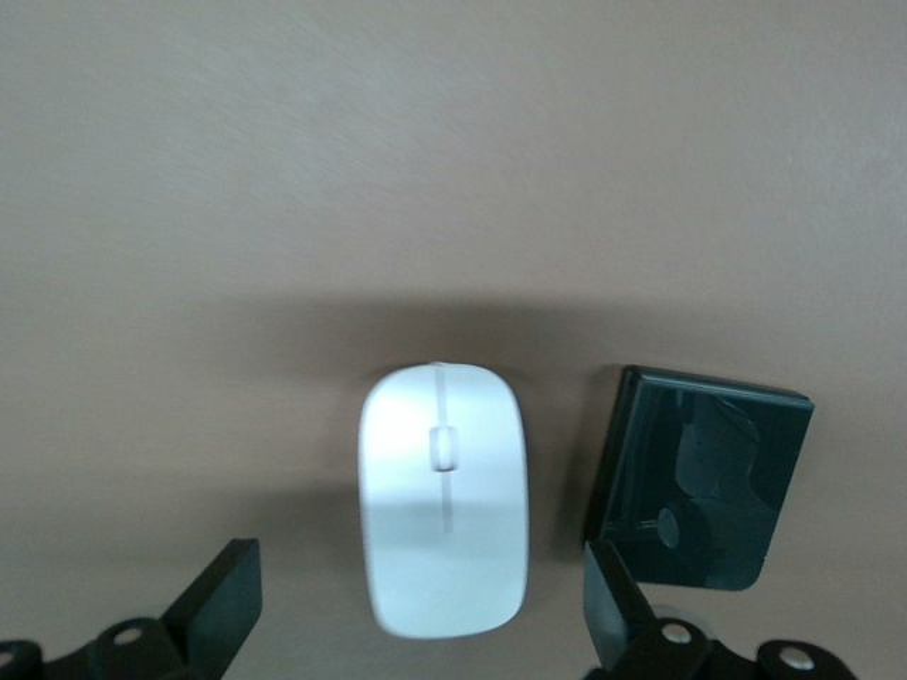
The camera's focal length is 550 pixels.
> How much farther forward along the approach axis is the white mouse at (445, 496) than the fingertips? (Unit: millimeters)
About 32 millimetres, forward only.
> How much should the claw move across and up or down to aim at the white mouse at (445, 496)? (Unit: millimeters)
Shift 6 millimetres right and 6 millimetres up.
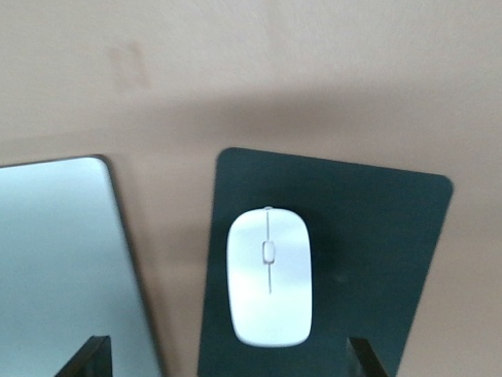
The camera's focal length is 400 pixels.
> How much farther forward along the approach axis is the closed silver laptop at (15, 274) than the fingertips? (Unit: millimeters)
About 129 millimetres, forward only.
